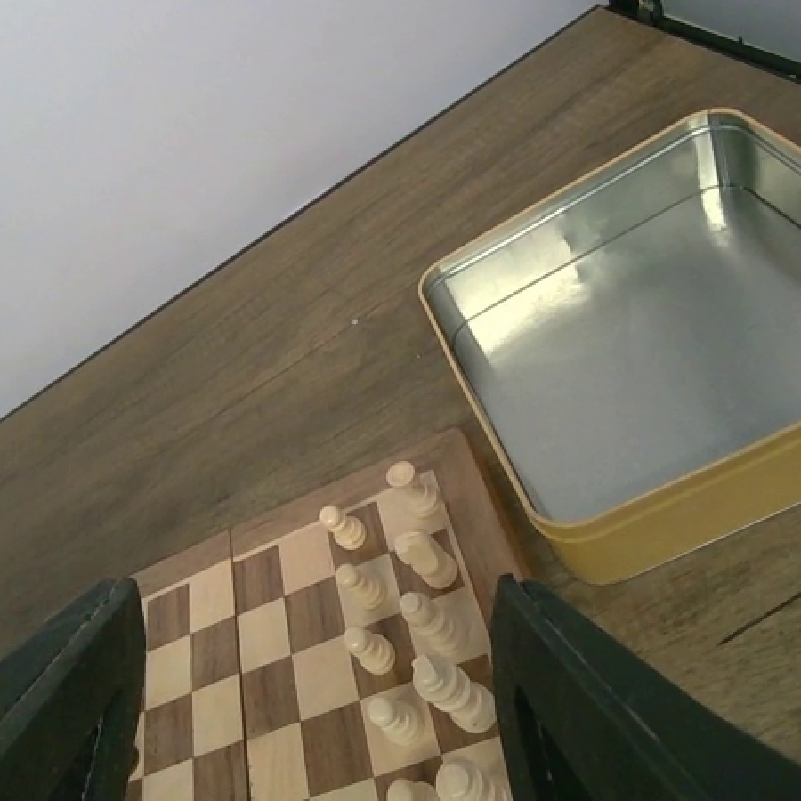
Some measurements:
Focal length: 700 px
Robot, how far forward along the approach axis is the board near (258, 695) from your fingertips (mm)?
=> About 158mm.
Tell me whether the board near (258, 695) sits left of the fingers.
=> Yes.
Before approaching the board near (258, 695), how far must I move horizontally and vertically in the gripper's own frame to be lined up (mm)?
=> 25mm to the left / 203mm down.
